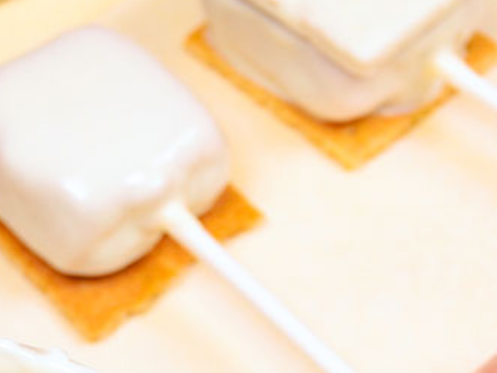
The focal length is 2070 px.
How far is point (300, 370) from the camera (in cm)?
50.5
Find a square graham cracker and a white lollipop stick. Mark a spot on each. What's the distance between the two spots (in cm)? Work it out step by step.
Square graham cracker: pixel (118, 285), depth ≈ 52.4 cm
White lollipop stick: pixel (275, 311), depth ≈ 49.9 cm
Difference in the image plane ≈ 3.8 cm
Depth difference = 52.4 − 49.9 = 2.5 cm
Distance = √(difference in the image plane² + depth difference²) = √(3.8² + 2.5²) = 4.5 cm
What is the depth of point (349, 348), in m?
0.507
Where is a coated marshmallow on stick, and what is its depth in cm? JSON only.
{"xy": [109, 170], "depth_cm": 50.5}
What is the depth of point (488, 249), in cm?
51.9
